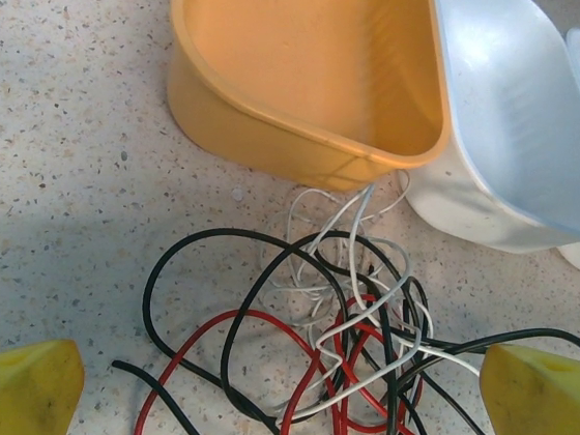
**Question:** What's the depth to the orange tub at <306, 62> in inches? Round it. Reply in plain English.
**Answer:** The orange tub at <306, 62> has a depth from the camera of 12 in.

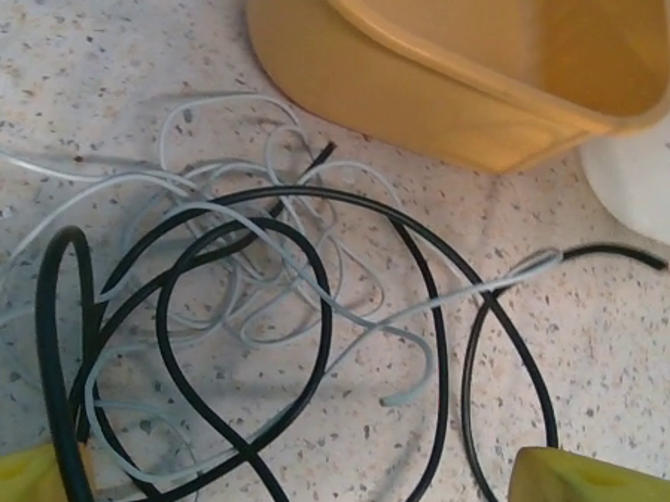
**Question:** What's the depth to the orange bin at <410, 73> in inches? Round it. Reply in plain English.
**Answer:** The orange bin at <410, 73> has a depth from the camera of 7 in.

